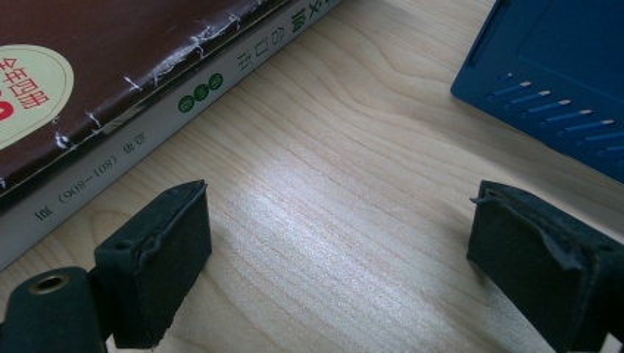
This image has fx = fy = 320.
- the surface at x=146, y=99 vs the surface at x=52, y=337 closest: surface at x=52, y=337
- the surface at x=353, y=256 vs the surface at x=481, y=124 closest: surface at x=353, y=256
- the surface at x=68, y=161 vs the surface at x=190, y=140 closest: surface at x=68, y=161
- camera depth of the surface at x=408, y=115 (millimetres): 127
- Distance (the surface at x=68, y=161, the surface at x=52, y=337) (millimetres): 65
